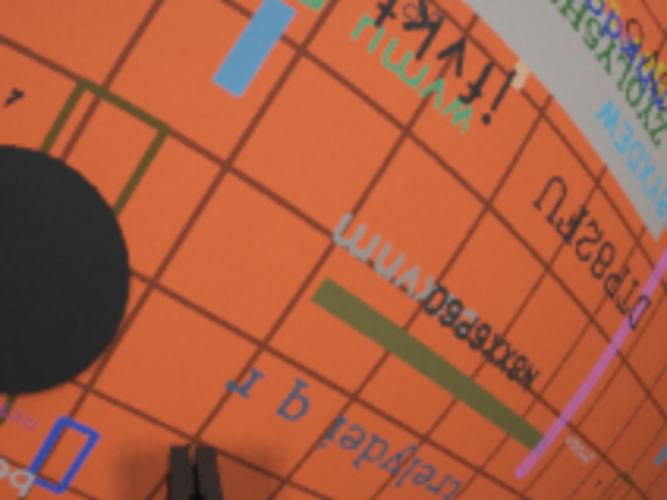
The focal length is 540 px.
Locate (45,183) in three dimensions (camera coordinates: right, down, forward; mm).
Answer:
(-91, -24, 154)

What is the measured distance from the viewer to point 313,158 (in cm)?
18.8

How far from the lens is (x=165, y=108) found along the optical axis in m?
0.17

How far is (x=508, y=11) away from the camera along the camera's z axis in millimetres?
202

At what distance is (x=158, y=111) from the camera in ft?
0.54

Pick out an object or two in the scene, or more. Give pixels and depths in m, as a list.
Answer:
- coaster (4, 268): 0.154 m

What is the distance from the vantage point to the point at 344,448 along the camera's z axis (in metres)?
0.23

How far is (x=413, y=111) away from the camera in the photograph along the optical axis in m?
0.20

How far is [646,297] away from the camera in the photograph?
275 mm

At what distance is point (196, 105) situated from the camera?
0.557ft
